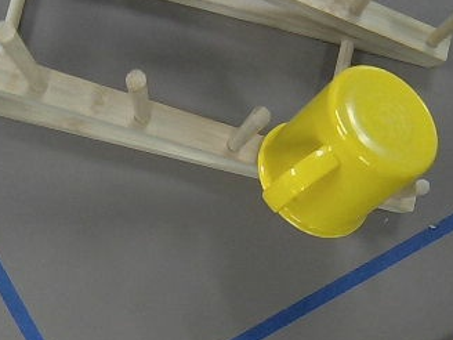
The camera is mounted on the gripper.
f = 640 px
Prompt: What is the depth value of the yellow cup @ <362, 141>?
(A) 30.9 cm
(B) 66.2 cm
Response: (A) 30.9 cm

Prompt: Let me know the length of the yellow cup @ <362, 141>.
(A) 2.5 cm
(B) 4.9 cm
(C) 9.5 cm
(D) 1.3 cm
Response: (C) 9.5 cm

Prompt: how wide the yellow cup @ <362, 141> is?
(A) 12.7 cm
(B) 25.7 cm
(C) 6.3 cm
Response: (C) 6.3 cm

